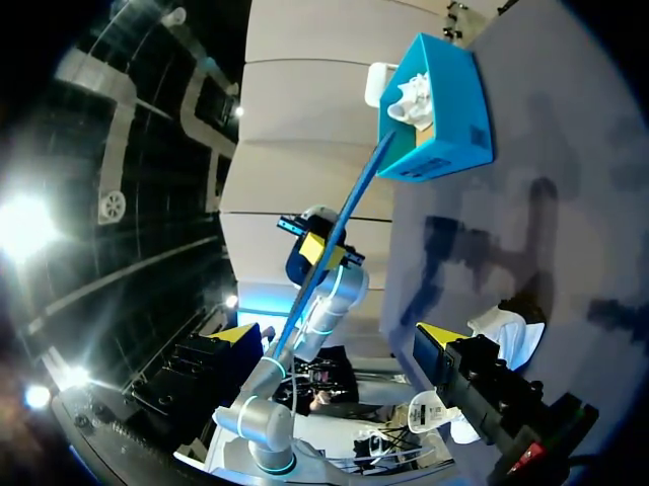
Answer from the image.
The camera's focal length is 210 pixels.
Input: What's the distance to the spot at (x=196, y=139) from the camera position?
(A) 5.5ft (B) 10.7ft
Output: (B)
Input: I'm trying to figure out how much farther back the spot at (x=323, y=420) is than the spot at (x=367, y=401). Any idea?
(A) 2.4ft (B) 6.1ft (C) 3.8ft (D) 9.8ft
Output: (C)
Input: So is the spot at (x=337, y=165) further from the camera than 7ft, would you say?
(A) Yes (B) No
Output: (B)
Input: What is the depth value of the spot at (x=196, y=268)?
(A) 12.9ft (B) 28.1ft
Output: (A)
Input: How much distance separates the camera from the spot at (x=240, y=305)?
(A) 13.9ft (B) 1.5ft (C) 6.6ft (D) 3.1ft
Output: (C)
